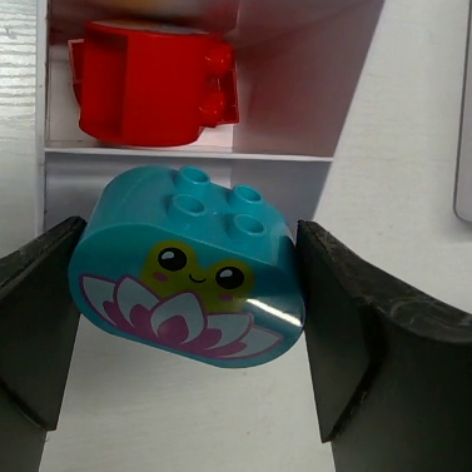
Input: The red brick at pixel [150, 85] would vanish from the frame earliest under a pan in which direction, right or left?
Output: right
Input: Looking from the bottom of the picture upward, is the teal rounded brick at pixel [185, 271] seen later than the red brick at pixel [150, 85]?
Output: no
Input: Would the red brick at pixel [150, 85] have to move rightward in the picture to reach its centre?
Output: yes
